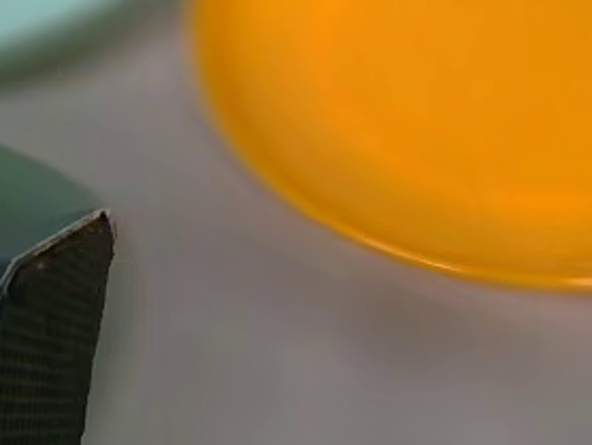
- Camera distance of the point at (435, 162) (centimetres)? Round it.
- ~22 cm
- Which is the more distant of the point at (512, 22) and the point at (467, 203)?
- the point at (512, 22)
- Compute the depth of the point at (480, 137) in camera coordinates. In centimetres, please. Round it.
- ~23 cm
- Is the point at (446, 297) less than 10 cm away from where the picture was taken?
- no
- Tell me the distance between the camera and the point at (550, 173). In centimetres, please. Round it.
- ~22 cm
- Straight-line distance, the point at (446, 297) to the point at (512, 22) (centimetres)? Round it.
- ~10 cm
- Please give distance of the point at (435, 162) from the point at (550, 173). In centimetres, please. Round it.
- ~3 cm
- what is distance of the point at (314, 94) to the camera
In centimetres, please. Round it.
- ~24 cm
